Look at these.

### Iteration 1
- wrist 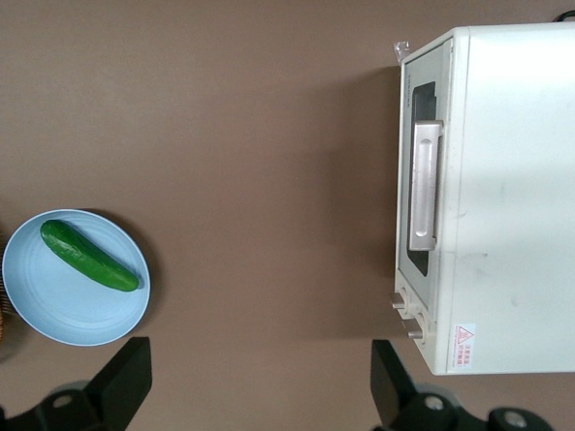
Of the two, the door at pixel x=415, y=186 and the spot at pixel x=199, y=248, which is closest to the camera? The door at pixel x=415, y=186
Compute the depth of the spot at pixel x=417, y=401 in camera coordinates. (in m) Approximately 0.096 metres
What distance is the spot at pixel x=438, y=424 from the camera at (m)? Approximately 0.087 metres
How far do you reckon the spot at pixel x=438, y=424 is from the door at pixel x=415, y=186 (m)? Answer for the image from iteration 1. Approximately 0.316 metres
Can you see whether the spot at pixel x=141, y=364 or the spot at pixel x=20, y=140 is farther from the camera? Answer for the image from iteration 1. The spot at pixel x=20, y=140

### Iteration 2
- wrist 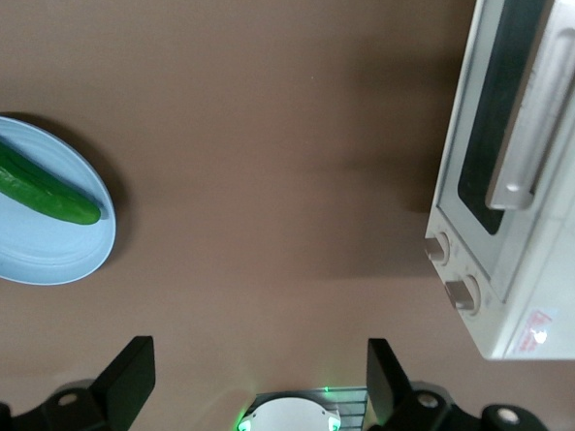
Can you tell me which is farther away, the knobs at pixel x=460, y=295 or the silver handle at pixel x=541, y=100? The knobs
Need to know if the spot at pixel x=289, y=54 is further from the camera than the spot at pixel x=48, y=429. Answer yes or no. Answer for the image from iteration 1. Yes

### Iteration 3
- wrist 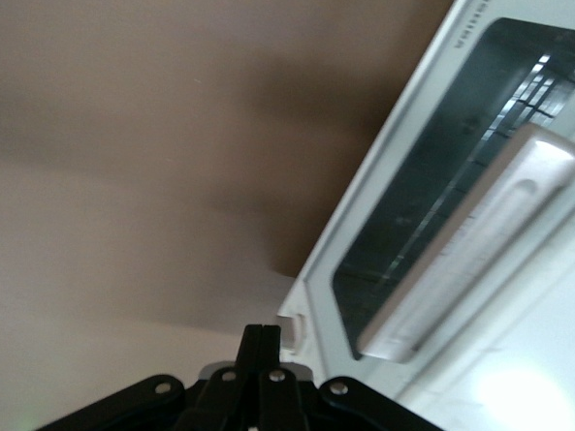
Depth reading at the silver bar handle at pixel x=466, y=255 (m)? Approximately 0.162 metres
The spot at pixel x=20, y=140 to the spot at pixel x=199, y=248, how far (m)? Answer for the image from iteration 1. Approximately 0.307 metres
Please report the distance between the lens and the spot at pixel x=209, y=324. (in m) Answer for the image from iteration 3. Approximately 0.442 metres
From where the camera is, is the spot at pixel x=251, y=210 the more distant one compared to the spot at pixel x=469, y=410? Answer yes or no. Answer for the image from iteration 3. Yes
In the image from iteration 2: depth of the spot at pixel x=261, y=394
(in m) Approximately 0.669 metres
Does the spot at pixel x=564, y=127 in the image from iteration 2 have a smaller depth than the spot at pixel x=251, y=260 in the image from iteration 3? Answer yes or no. Yes
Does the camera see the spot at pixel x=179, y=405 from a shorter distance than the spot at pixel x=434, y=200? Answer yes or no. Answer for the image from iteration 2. No
